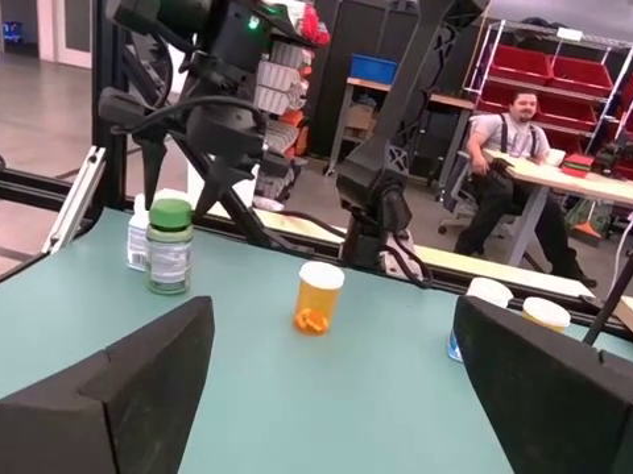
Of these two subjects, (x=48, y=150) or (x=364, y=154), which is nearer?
(x=364, y=154)

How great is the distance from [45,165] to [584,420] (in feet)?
10.550

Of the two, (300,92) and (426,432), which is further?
(300,92)

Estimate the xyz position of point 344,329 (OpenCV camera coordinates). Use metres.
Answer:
(0.030, 0.100, 0.462)

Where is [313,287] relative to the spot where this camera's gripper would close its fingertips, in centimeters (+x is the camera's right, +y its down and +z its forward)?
(-0.8, 3.1, 31.4)

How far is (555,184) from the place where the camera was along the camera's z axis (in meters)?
2.162

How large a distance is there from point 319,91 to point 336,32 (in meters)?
0.479

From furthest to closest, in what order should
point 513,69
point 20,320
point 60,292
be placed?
point 513,69 → point 60,292 → point 20,320

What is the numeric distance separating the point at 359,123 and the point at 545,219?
1662 millimetres

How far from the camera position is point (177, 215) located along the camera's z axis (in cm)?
42.6

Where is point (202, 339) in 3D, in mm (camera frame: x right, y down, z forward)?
(-26, 23, 94)

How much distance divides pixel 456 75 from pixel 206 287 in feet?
12.766

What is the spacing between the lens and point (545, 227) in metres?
2.753

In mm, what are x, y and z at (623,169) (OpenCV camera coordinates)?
(1979, -439, 2859)

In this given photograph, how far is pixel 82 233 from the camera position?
1.729ft

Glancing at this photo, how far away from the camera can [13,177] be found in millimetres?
614

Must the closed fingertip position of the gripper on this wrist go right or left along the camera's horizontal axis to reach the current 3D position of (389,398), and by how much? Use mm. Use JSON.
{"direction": "right", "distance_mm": 60}

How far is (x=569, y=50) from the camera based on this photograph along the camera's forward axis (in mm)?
3832

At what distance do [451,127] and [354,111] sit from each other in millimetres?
850

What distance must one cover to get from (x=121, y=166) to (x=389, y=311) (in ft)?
1.300

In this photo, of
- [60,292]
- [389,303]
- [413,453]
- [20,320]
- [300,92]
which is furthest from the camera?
[300,92]

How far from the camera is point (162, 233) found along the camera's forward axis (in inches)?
16.81

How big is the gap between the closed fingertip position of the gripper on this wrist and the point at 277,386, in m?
0.280

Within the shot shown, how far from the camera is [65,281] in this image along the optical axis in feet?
1.417

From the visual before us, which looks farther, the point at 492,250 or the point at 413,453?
the point at 492,250

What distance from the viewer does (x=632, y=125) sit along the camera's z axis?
12.562ft

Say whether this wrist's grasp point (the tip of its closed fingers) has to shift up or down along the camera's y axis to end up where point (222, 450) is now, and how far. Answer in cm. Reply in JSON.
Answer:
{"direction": "down", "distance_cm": 13.2}
